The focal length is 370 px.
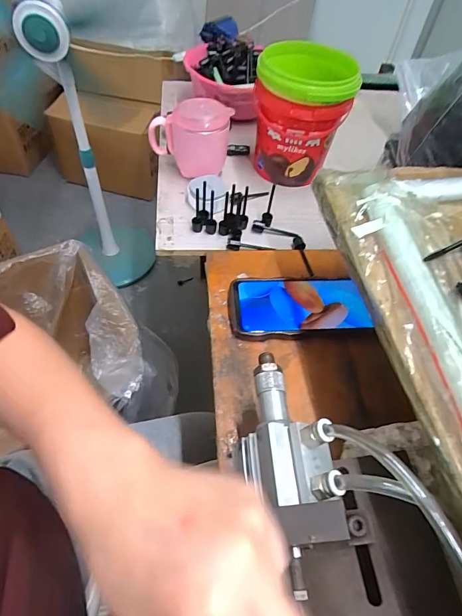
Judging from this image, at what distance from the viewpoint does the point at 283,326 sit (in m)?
0.399

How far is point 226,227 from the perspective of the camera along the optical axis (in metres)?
0.491

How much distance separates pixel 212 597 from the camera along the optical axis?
13.2 centimetres

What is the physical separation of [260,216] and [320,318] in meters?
0.175

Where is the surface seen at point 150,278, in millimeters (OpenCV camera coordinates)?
(-300, -110, 1389)

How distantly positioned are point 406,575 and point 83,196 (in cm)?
157.9

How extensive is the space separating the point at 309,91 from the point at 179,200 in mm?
219

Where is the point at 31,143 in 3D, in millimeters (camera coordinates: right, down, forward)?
(-856, -708, 1602)

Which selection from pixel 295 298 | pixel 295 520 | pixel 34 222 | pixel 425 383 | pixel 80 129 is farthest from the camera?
pixel 34 222

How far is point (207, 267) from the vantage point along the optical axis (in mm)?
466

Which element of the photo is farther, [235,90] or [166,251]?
[235,90]

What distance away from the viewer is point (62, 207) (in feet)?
4.995

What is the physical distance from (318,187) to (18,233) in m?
1.661

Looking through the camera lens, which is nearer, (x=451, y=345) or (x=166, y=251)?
(x=451, y=345)

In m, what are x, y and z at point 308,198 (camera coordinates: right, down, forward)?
(0.116, -0.163, 0.558)

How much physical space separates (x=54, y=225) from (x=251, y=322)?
1462 millimetres

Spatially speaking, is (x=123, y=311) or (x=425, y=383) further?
(x=123, y=311)

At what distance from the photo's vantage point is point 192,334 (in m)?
1.209

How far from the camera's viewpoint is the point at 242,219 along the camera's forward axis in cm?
49.7

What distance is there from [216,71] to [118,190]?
3.615 feet

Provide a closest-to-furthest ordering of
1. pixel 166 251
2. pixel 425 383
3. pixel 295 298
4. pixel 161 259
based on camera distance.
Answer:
1. pixel 425 383
2. pixel 295 298
3. pixel 166 251
4. pixel 161 259

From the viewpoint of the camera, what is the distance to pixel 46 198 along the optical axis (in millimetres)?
1536

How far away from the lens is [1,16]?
0.760 m
